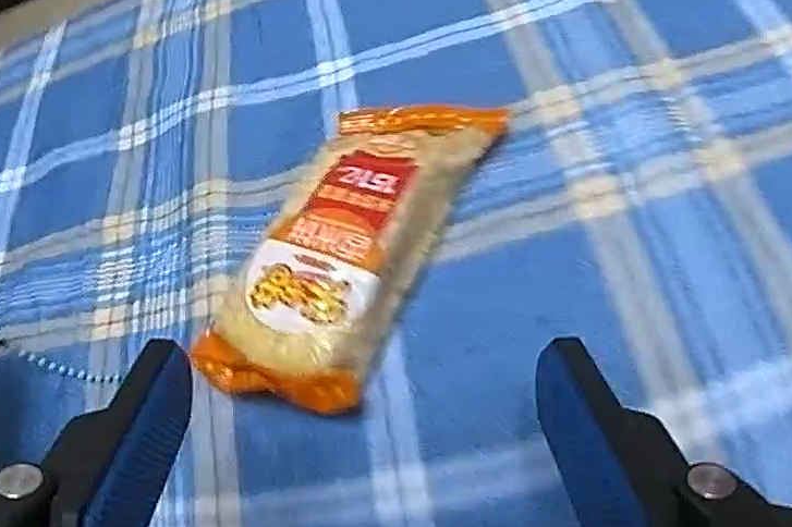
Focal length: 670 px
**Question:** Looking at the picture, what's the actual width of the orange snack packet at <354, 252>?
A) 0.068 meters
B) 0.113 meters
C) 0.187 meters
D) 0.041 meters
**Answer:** D

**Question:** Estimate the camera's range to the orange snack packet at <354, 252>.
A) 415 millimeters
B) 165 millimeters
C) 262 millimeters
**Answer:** B

